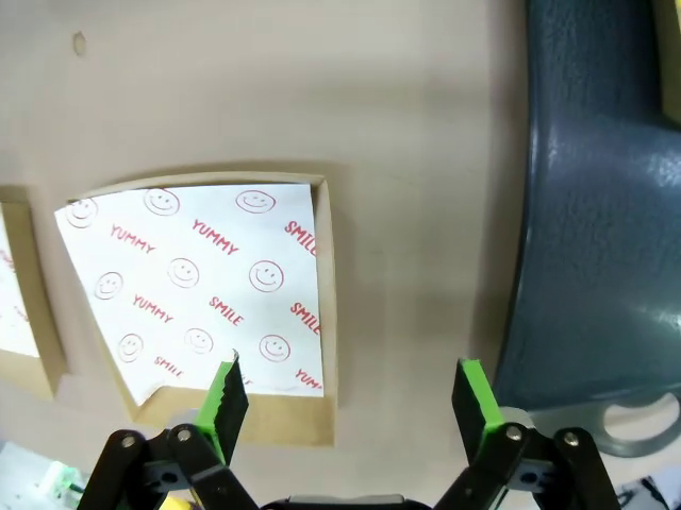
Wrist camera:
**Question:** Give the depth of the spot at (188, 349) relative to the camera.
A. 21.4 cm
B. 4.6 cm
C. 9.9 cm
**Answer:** A

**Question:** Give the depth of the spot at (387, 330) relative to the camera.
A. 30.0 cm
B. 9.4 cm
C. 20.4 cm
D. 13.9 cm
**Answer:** C

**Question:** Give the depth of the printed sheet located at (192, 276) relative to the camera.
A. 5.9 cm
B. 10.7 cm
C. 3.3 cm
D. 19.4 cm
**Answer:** D

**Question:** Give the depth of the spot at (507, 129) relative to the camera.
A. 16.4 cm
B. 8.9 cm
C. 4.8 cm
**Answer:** A

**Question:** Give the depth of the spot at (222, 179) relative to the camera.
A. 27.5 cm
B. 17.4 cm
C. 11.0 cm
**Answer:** B

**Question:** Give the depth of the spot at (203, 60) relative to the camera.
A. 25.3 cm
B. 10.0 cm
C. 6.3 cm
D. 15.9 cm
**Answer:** D

